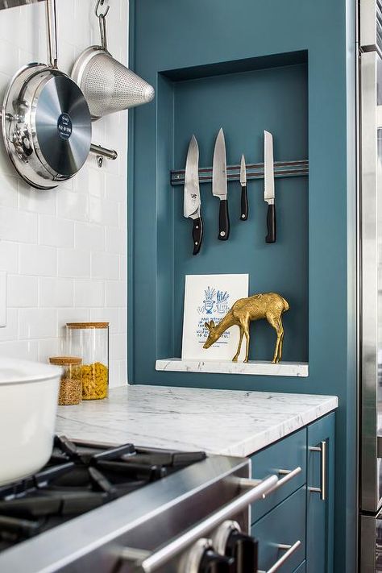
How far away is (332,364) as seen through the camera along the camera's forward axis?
2.15 meters

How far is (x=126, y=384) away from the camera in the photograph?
2.40m

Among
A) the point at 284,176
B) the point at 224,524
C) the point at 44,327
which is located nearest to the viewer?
the point at 224,524

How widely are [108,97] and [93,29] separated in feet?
0.94

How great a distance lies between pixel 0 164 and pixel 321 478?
125 centimetres

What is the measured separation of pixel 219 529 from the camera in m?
1.09

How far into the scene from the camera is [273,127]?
2389mm

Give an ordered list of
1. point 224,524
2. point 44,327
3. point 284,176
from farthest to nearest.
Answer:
point 284,176, point 44,327, point 224,524

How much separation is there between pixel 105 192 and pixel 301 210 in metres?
0.67

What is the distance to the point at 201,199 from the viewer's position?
8.09 ft

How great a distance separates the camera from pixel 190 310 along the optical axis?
2.45 metres

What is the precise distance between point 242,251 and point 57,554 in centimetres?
171

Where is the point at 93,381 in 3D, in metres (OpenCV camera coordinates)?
(-0.28, 0.27, 1.96)

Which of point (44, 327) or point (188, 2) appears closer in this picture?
point (44, 327)

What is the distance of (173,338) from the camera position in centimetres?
251

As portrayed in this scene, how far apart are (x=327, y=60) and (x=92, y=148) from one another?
800 mm

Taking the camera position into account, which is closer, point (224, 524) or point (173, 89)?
point (224, 524)

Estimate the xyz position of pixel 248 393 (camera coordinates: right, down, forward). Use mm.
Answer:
(179, 333, 2141)

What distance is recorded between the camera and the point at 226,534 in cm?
108

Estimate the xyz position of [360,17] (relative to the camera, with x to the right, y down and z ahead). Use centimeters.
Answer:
(56, -89, 229)

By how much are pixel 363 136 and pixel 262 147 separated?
1.13ft

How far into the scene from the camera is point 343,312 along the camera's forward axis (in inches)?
84.4

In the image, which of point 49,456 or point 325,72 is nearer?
point 49,456
